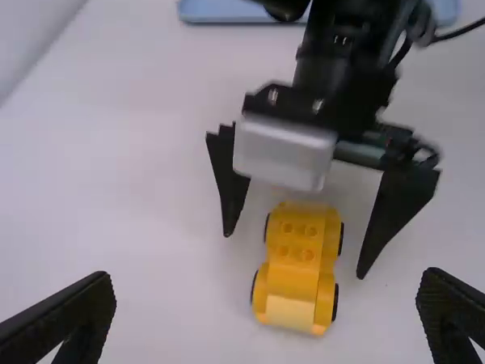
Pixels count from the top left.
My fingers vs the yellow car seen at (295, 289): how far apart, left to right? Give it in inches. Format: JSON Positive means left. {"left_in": -0.7}
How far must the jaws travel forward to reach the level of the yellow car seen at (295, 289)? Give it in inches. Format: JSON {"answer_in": 3.2}
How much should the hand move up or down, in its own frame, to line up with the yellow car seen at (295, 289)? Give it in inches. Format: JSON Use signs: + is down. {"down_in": 3.3}
